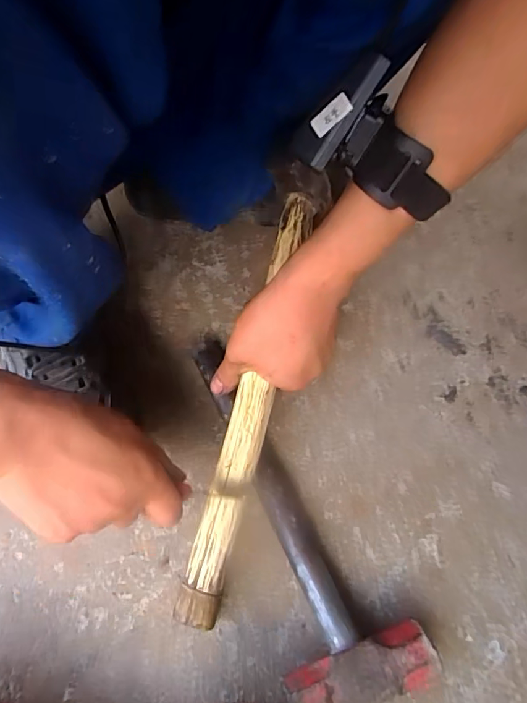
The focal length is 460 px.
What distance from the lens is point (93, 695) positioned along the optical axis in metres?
0.312

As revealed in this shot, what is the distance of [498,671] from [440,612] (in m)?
0.052

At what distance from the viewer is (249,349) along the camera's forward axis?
0.347 m

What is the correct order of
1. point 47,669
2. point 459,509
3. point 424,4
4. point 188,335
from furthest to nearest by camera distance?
point 188,335 → point 459,509 → point 47,669 → point 424,4

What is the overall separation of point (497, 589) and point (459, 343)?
23.1cm

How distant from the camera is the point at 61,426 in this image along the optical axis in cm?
25.9

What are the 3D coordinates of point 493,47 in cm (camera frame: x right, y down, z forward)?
(10.6, -14.3, 24.8)

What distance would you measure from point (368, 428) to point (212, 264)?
0.252m

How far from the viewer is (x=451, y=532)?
39.6cm

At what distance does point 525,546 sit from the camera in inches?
15.58

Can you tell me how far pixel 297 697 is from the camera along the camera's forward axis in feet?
0.976

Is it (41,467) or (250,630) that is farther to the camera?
(250,630)

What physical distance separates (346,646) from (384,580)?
6.9cm

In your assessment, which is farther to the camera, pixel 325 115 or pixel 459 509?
pixel 459 509

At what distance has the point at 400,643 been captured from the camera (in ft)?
1.051

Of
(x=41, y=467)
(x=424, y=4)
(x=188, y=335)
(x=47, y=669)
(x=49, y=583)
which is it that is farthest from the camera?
(x=188, y=335)

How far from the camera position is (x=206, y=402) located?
44.2 centimetres

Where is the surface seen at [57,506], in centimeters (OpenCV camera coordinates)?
(-12.5, 9.3, 25.6)

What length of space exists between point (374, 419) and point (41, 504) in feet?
0.998

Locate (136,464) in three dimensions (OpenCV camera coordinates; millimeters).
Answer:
(-82, 72, 277)

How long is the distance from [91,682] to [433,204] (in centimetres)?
40.8

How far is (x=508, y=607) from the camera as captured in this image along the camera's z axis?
0.371 meters
